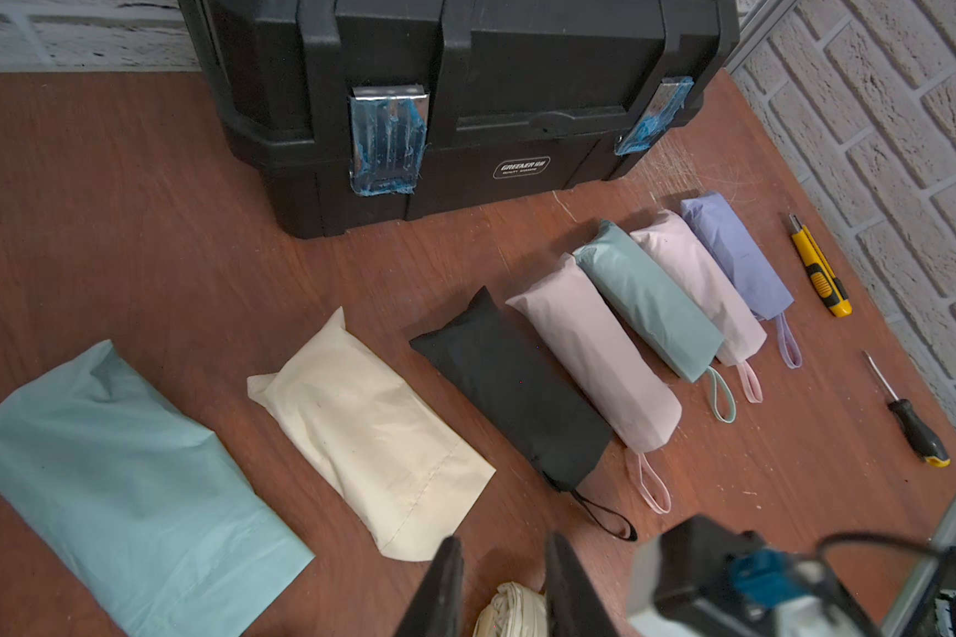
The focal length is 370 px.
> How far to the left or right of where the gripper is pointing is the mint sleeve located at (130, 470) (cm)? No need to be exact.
Roughly 21 cm to the left.
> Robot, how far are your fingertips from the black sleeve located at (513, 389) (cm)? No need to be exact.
About 20 cm straight-line.
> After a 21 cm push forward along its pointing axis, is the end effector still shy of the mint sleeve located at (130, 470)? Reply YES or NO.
NO
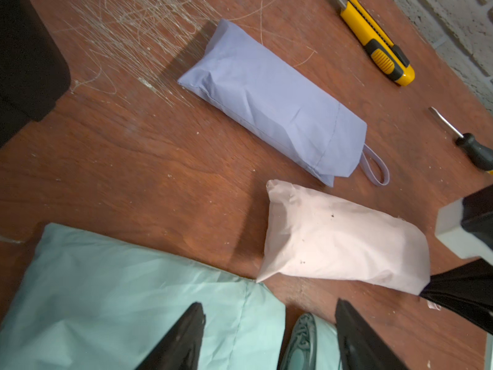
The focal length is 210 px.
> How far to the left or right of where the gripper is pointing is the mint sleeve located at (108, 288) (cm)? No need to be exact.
Roughly 10 cm to the left.
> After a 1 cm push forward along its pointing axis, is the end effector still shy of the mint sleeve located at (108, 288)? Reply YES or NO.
YES
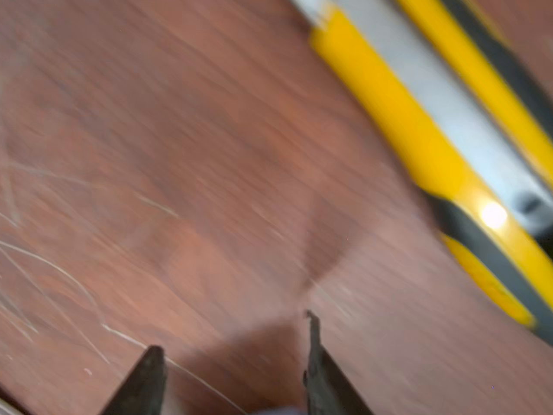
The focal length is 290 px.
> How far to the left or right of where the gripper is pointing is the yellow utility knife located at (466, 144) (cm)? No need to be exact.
Roughly 6 cm to the right.
